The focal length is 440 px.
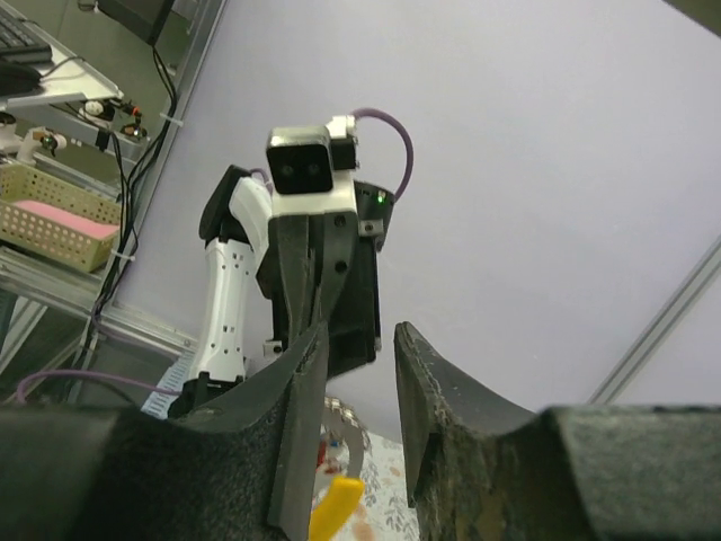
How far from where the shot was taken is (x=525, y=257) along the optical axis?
0.854m

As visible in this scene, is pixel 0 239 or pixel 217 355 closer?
pixel 217 355

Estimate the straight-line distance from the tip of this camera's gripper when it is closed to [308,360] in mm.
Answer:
44

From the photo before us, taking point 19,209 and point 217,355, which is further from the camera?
point 19,209

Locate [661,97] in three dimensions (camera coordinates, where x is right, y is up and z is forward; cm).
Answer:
(52.2, 31.3, 76.5)

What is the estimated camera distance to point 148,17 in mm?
543

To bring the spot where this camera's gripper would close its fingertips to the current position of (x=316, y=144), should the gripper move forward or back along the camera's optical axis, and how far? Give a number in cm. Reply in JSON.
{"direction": "forward", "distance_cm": 12.7}

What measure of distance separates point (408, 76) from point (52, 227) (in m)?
0.723

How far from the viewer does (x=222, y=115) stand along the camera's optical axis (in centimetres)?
73.5

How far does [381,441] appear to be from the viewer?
34.39 inches

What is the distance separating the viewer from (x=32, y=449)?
0.032 m

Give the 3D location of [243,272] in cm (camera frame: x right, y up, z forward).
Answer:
(-16.7, 0.5, 61.2)

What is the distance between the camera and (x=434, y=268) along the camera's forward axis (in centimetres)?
85.1

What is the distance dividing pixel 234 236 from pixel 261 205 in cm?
11.4

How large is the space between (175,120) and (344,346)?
60.6 cm

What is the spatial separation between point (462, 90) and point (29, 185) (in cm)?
101.3

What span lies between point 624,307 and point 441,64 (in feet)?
1.996

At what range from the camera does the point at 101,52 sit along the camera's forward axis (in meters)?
1.979

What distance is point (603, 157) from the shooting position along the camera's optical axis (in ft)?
2.609

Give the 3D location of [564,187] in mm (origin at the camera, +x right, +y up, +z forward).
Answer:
(370, 162, 811)

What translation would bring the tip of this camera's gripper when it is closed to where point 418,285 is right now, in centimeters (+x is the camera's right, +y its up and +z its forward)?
(10.6, -0.1, 71.2)

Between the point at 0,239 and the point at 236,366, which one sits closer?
the point at 236,366

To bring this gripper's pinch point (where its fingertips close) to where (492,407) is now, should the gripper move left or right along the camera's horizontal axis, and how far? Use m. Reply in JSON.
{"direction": "right", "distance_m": 0.023}

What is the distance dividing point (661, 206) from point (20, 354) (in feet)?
4.931

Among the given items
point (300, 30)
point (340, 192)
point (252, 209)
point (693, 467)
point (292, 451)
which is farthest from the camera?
point (300, 30)

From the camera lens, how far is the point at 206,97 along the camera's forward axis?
0.723m

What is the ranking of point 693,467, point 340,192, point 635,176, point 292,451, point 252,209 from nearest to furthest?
point 693,467 < point 292,451 < point 340,192 < point 252,209 < point 635,176
